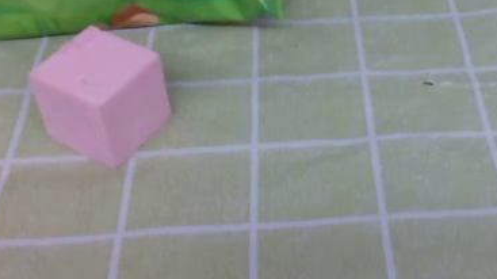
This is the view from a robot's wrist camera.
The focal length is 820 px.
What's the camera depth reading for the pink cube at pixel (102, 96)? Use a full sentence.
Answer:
The pink cube at pixel (102, 96) lies at roughly 31.2 centimetres from the camera.
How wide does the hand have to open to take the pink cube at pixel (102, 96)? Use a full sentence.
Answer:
To fit around the pink cube at pixel (102, 96), the fingers should spread 5.5 centimetres.
